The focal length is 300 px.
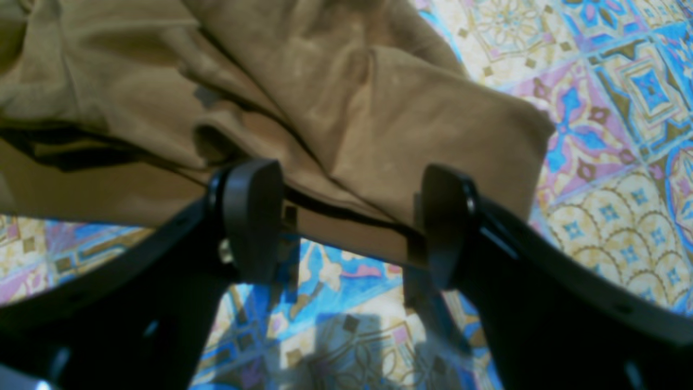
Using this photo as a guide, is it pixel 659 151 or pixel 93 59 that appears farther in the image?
pixel 659 151

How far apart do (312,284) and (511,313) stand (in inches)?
4.19

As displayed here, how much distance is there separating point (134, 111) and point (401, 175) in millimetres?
127

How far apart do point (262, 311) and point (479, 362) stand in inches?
4.69

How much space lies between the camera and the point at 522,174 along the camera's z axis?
0.433ft

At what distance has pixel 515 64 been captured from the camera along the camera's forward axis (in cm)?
19.8

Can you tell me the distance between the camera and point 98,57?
14.5 centimetres

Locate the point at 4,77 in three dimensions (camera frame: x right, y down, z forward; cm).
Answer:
(-17.1, -5.9, 14.4)

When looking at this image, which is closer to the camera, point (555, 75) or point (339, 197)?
point (339, 197)

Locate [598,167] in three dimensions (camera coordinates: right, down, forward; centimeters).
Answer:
(16.4, -1.8, 19.0)

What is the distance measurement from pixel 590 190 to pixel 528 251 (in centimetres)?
16.7

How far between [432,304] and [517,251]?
0.348 ft

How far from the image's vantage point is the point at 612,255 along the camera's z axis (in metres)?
0.180

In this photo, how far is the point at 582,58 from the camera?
0.206 m

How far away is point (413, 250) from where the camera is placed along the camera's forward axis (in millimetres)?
160

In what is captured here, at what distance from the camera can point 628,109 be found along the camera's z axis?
0.663 feet

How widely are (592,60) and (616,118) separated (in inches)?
1.75

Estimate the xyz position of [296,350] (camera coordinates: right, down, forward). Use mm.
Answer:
(-25, 79, 150)

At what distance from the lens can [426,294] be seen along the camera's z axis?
0.535 feet

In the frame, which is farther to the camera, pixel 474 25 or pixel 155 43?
pixel 474 25

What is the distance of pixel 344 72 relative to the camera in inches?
5.46
